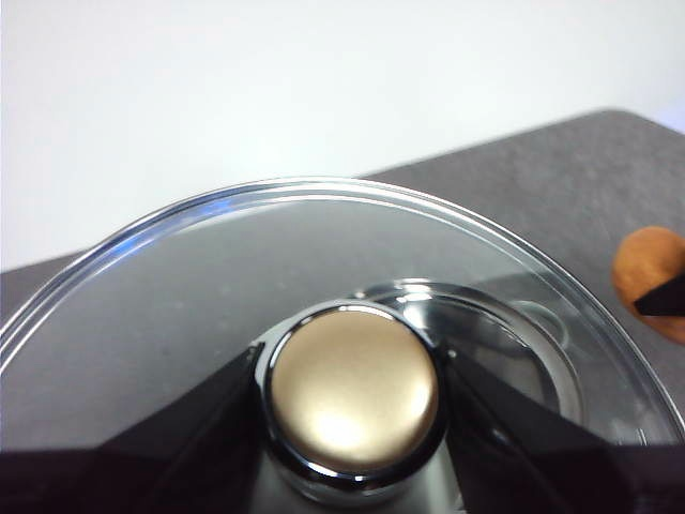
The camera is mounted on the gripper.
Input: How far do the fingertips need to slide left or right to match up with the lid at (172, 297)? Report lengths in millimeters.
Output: Roughly 70 millimeters to the left.
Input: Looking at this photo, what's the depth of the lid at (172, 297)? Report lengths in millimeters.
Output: I'd estimate 191 millimeters.
